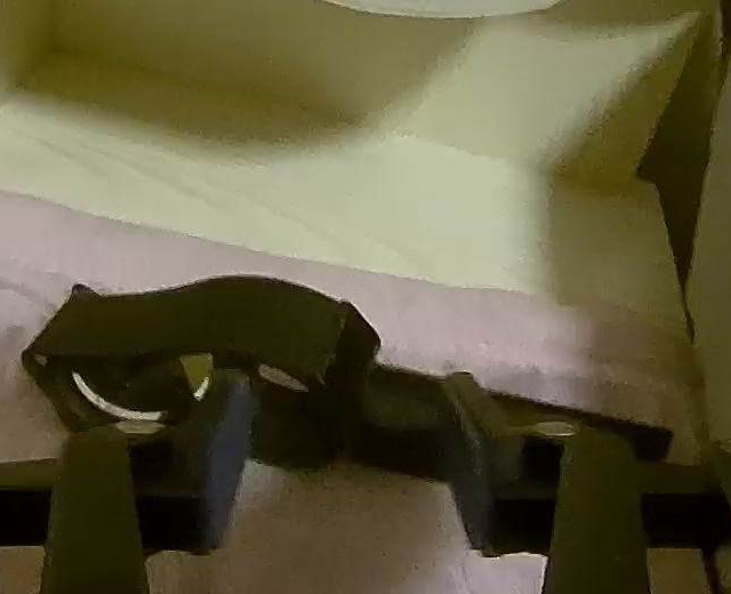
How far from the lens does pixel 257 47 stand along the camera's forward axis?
11.16 inches

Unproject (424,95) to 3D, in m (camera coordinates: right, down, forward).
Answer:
(0.021, -0.069, 0.289)

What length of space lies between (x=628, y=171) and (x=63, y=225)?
0.196 m

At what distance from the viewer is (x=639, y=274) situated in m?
0.271

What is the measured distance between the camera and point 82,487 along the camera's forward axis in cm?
8.1

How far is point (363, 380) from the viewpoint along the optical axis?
0.181 meters

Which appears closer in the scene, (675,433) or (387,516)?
(387,516)

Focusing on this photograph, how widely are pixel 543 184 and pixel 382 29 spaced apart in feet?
0.260

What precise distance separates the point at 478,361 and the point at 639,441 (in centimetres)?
4.8

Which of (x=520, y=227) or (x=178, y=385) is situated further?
(x=520, y=227)

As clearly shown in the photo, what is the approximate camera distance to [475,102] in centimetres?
28.9

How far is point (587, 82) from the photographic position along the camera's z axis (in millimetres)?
278

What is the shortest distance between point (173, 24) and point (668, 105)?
0.582ft

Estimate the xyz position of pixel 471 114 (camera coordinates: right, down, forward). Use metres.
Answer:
(0.037, -0.063, 0.292)

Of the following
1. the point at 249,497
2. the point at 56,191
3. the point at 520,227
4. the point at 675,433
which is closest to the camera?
the point at 249,497

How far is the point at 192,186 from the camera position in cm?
25.7

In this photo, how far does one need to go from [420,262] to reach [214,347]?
0.100 metres

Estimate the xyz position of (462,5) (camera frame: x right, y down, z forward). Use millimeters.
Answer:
(21, -63, 178)

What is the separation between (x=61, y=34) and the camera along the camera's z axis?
282mm

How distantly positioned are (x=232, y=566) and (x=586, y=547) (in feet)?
0.364

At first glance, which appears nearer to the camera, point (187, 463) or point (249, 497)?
point (187, 463)

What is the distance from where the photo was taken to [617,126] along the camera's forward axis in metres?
0.288

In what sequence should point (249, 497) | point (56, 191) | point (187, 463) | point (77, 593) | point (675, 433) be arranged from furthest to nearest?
point (56, 191) → point (675, 433) → point (249, 497) → point (187, 463) → point (77, 593)
